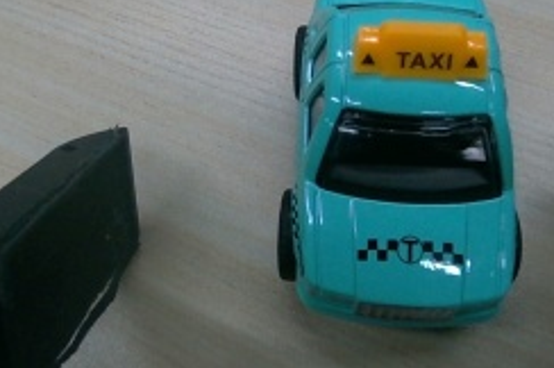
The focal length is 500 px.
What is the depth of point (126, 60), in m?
0.119
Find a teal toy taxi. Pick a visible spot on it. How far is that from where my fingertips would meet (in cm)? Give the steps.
Where the fingertips would meet: at (356, 142), depth ≈ 11.2 cm
Teal toy taxi: at (400, 232), depth ≈ 7.5 cm
Forward = object depth - fingertip depth = 7.5 - 11.2 = -3.7 cm
Right of the fingertips ≈ 0.4 cm
Down from the fingertips ≈ 1.2 cm
Total distance = sqrt(forward^2 + right^2 + down^2) = sqrt((-3.7)^2 + 0.4^2 + 1.2^2) = 3.9 cm
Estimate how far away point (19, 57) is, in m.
0.119
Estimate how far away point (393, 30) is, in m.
0.073
